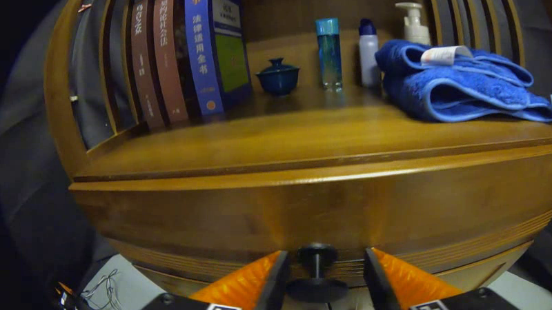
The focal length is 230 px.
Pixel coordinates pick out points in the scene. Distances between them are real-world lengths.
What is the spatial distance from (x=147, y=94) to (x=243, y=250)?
0.297 m

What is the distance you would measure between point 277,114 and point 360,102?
0.299 ft

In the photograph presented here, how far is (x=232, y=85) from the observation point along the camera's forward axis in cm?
35.3

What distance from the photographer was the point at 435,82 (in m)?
0.120

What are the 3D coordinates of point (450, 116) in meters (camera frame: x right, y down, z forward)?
(0.126, -0.035, 0.127)

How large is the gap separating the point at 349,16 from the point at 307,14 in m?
0.085

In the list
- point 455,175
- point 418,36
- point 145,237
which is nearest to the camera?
point 455,175

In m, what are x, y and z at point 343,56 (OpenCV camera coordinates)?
(0.125, -0.228, 0.398)

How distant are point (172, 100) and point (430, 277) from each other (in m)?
0.366

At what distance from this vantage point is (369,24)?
29.0 centimetres

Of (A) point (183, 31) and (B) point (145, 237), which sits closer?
(B) point (145, 237)

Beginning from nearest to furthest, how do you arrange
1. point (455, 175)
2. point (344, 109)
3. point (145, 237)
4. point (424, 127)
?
point (455, 175) → point (424, 127) → point (145, 237) → point (344, 109)

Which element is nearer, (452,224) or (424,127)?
(452,224)

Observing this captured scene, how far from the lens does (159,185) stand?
13.0 cm

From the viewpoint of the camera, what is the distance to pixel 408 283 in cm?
7.5

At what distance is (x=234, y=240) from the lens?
131 mm

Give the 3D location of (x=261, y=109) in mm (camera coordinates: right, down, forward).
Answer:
(-19, -62, 266)

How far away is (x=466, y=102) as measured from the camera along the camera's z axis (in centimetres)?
12.7

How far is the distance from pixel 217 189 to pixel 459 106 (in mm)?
183

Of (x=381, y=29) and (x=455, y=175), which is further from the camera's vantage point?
(x=381, y=29)

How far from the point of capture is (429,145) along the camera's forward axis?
10.3cm

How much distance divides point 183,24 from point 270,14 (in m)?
0.196

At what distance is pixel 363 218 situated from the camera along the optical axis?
4.27 inches
